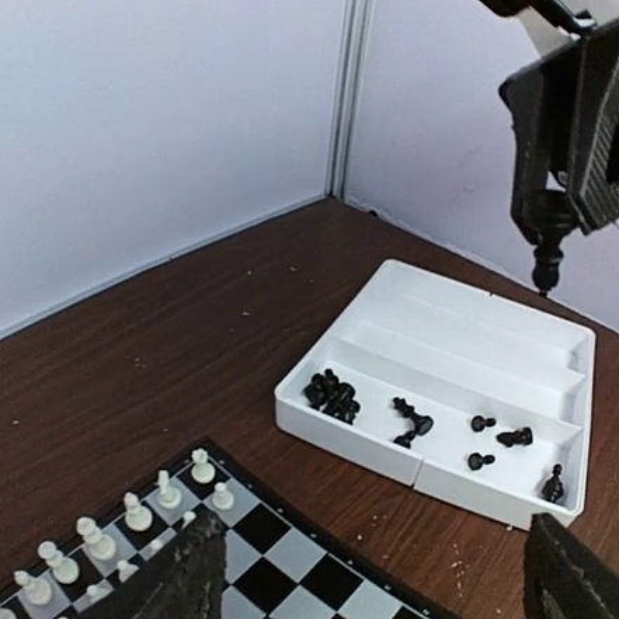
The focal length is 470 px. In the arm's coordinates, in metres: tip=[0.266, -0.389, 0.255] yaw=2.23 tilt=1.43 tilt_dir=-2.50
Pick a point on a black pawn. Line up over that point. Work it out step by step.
Black pawn: pixel (553, 491)
Going straight down, the gripper lands: below the picture
Offset right in the picture ~ 0.178 m
Offset up in the picture ~ 0.164 m
Picture right, in the arm's axes = (cos(yaw), sin(yaw)) = (cos(2.23), sin(2.23)) = (-0.612, 0.790)
Picture up, in the arm's axes = (-sin(yaw), cos(yaw)) = (-0.790, -0.612)
Move = offset right * picture right + offset up * picture up = 0.178 * (-0.612, 0.790) + 0.164 * (-0.790, -0.612) = (-0.238, 0.040) m
New position = tip + move = (0.266, -0.389) + (-0.238, 0.040) = (0.028, -0.349) m
Distance to move = sqrt((-0.238)**2 + 0.040**2) = 0.241 m
Lined up before moving (within 0.02 m)? 0.241 >= 0.02, so no
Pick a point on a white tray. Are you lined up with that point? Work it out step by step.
White tray: pixel (423, 337)
Going straight down, the gripper lands: below the picture
Offset right in the picture ~ 0.080 m
Offset up in the picture ~ 0.372 m
Picture right, in the arm's axes = (cos(yaw), sin(yaw)) = (cos(2.23), sin(2.23)) = (-0.612, 0.790)
Picture up, in the arm's axes = (-sin(yaw), cos(yaw)) = (-0.790, -0.612)
Move = offset right * picture right + offset up * picture up = 0.080 * (-0.612, 0.790) + 0.372 * (-0.790, -0.612) = (-0.343, -0.164) m
New position = tip + move = (0.266, -0.389) + (-0.343, -0.164) = (-0.077, -0.553) m
Distance to move = sqrt((-0.343)**2 + (-0.164)**2) = 0.380 m
Lined up (within 0.02 m)? 0.380 >= 0.02, so no
